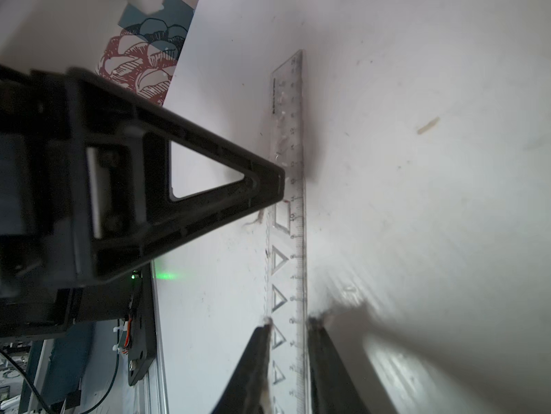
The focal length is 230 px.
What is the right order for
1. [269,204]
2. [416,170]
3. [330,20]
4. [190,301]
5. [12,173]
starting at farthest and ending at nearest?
1. [190,301]
2. [330,20]
3. [269,204]
4. [416,170]
5. [12,173]

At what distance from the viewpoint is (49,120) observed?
0.218 ft

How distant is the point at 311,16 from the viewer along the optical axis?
14.5 centimetres

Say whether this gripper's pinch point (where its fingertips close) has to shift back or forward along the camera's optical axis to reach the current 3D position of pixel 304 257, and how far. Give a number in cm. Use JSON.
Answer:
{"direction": "forward", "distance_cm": 2.6}

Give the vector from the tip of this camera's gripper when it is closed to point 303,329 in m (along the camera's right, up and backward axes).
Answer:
(0.009, -0.006, -0.018)

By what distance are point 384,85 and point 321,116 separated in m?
0.04

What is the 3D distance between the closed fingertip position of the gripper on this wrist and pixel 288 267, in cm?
3.8

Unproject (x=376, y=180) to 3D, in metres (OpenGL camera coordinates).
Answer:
(0.042, 0.010, -0.095)

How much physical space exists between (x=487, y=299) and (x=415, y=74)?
77 millimetres

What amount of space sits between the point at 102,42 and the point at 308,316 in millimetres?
153

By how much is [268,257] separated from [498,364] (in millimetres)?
104

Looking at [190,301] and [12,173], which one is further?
[190,301]

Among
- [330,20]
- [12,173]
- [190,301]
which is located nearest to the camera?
[12,173]

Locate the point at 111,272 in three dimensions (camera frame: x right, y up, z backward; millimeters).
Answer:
(-57, -21, -83)

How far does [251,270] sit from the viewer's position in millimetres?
153

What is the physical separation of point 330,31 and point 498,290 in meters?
0.14

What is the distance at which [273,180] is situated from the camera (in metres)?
0.10

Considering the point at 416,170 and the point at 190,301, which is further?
the point at 190,301

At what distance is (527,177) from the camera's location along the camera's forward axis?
6.1 centimetres

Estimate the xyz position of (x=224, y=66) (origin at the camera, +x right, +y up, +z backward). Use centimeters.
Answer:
(-5.2, 13.6, -24.1)

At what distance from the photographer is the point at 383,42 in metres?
0.10

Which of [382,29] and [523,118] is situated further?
[382,29]

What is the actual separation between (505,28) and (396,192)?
0.186 feet

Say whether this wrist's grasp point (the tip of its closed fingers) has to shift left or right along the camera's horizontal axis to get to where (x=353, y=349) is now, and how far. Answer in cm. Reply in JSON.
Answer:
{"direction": "right", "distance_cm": 2.8}

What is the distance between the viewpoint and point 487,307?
0.215ft

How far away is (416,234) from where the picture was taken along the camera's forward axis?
81mm

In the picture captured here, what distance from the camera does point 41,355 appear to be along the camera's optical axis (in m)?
0.48
